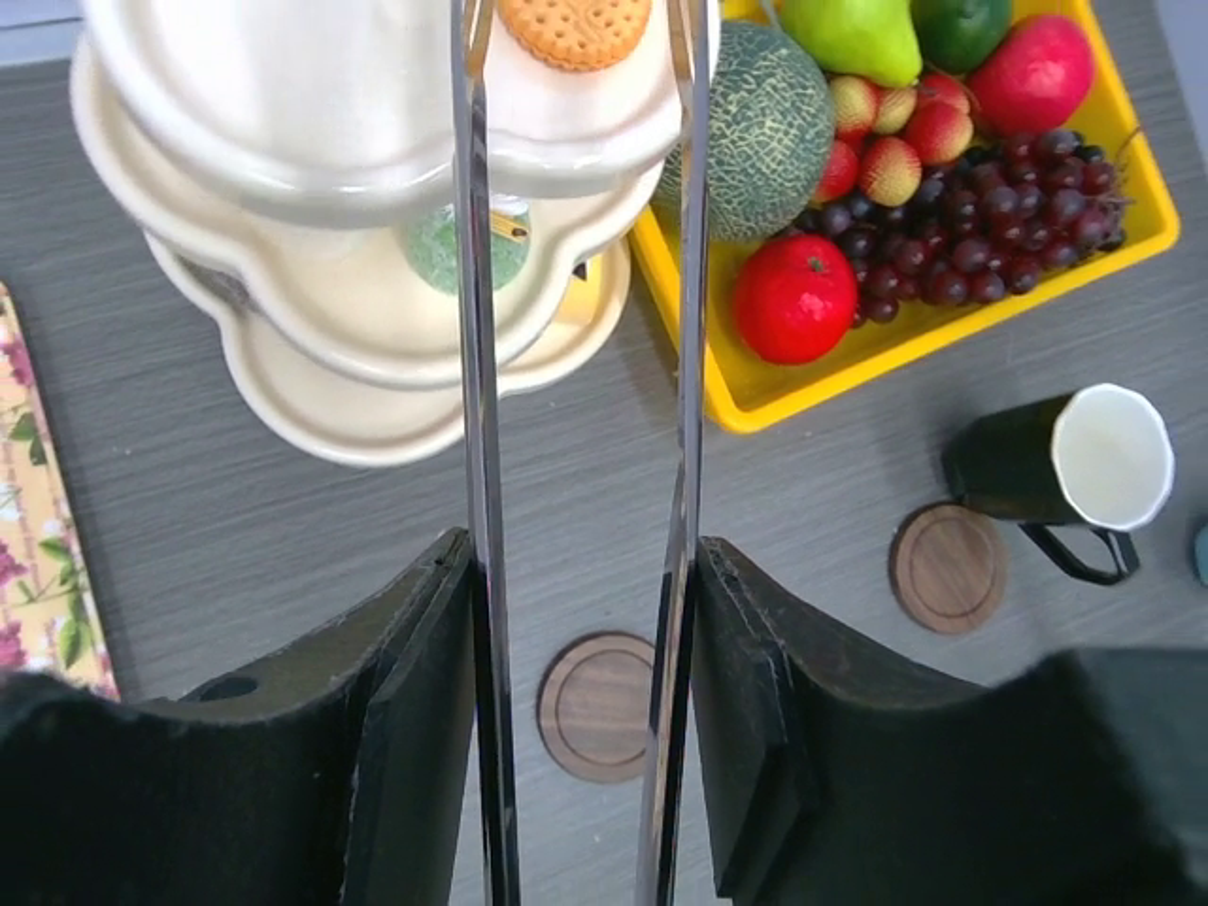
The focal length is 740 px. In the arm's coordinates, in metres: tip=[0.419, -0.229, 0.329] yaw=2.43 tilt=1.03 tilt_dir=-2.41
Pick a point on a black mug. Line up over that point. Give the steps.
Black mug: at (1084, 457)
Spot straight below the gripper: (485, 558)
Error right in the picture ≈ 0.350 m
Error up in the picture ≈ 0.060 m
Picture right, in the arm's axes = (cos(yaw), sin(yaw)) = (cos(2.43), sin(2.43)) = (-0.757, 0.653)
Picture up, in the arm's axes = (-sin(yaw), cos(yaw)) = (-0.653, -0.757)
Move = error right × picture right + error up × picture up = 0.350 × (-0.757, 0.653) + 0.060 × (-0.653, -0.757) = (-0.304, 0.183) m
Goal = tip + move = (0.419, -0.229) + (-0.304, 0.183) = (0.115, -0.046) m
Length of the move = √((-0.304)² + 0.183²) = 0.355 m
Lined up before moving (within 0.02 m)? 0.355 ≥ 0.02, so no
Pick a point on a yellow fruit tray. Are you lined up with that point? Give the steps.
Yellow fruit tray: at (769, 401)
Spot straight below the gripper: (485, 558)
Error right in the picture ≈ 0.162 m
Error up in the picture ≈ 0.094 m
Picture right, in the arm's axes = (cos(yaw), sin(yaw)) = (cos(2.43), sin(2.43)) = (-0.757, 0.653)
Picture up, in the arm's axes = (-sin(yaw), cos(yaw)) = (-0.653, -0.757)
Move = error right × picture right + error up × picture up = 0.162 × (-0.757, 0.653) + 0.094 × (-0.653, -0.757) = (-0.184, 0.035) m
Goal = tip + move = (0.419, -0.229) + (-0.184, 0.035) = (0.235, -0.194) m
Length of the move = √((-0.184)² + 0.035²) = 0.187 m
Lined up (within 0.02 m)? 0.187 ≥ 0.02, so no
